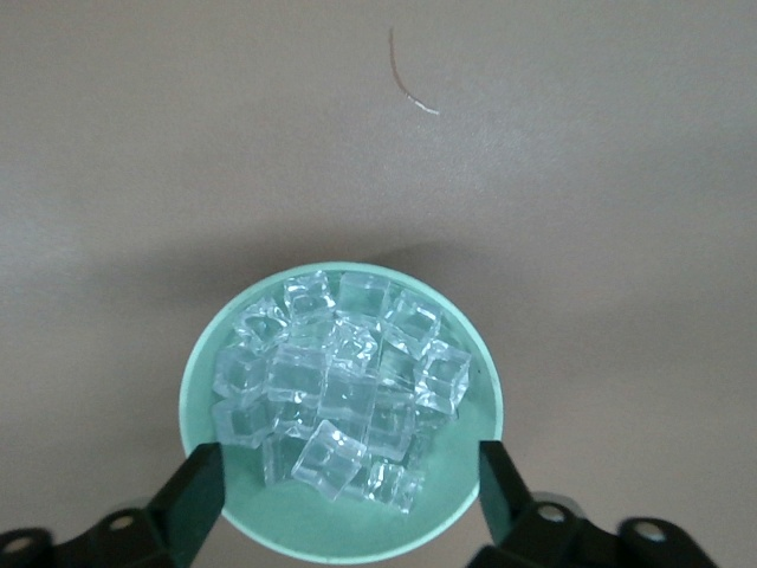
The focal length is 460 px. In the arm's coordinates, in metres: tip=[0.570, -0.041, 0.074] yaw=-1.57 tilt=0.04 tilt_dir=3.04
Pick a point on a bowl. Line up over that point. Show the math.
Bowl: pixel (237, 521)
Where the gripper would land: (356, 401)
Gap right in the picture ≈ -0.052 m
Gap up in the picture ≈ -0.045 m
Picture right, in the arm's axes = (cos(yaw), sin(yaw)) = (cos(-1.57), sin(-1.57)) = (0.001, -1.000)
Picture up, in the arm's axes = (-sin(yaw), cos(yaw)) = (1.000, 0.001)
Move = gap right × picture right + gap up × picture up = -0.052 × (0.001, -1.000) + (-0.045) × (1.000, 0.001) = (-0.045, 0.052) m
New position = tip + move = (0.570, -0.041) + (-0.045, 0.052) = (0.525, 0.011) m
Length of the move = √((-0.045)² + 0.052²) = 0.069 m
Lined up already (within 0.02 m)? 0.069 ≥ 0.02, so no
